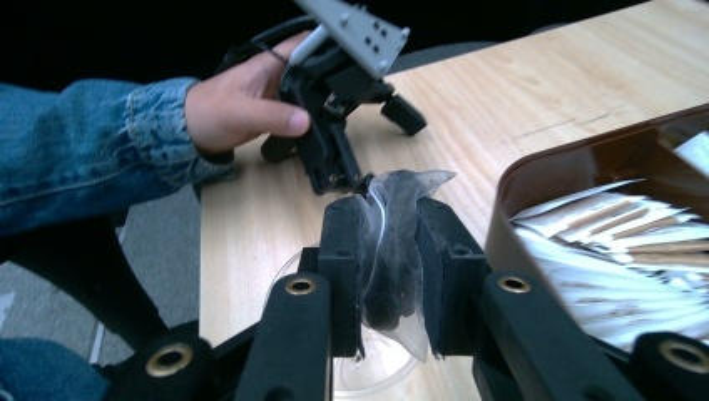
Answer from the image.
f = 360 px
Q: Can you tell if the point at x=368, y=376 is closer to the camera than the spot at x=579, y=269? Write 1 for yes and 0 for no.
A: 0
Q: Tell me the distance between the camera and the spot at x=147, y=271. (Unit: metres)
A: About 1.218 m.
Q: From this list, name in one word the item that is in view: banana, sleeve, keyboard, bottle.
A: Sleeve
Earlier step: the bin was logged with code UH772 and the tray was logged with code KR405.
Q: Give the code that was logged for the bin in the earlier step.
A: UH772
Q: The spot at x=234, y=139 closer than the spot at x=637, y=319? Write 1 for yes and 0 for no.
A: 0
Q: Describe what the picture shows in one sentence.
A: Black gripper jaws hold a crumpled, translucent grey item above a wooden table, while a person in a denim sleeve holds a black mechanical device nearby.
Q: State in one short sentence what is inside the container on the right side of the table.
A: Many white, paper-like packets are in the brown container.
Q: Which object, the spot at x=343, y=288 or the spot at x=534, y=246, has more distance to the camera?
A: The spot at x=534, y=246.
